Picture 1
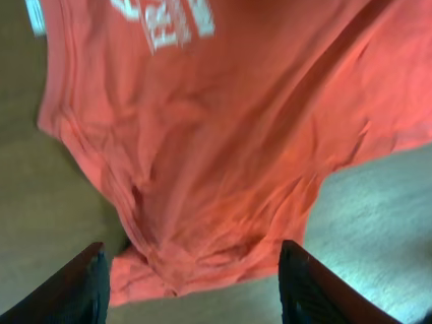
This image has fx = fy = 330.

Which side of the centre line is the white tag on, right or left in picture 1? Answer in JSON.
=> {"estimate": "left"}
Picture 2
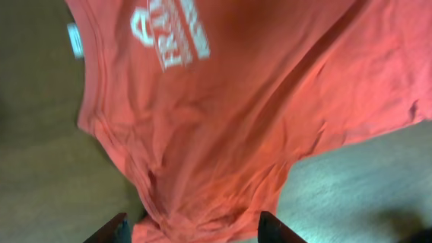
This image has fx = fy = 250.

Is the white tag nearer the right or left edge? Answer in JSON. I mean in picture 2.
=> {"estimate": "left"}
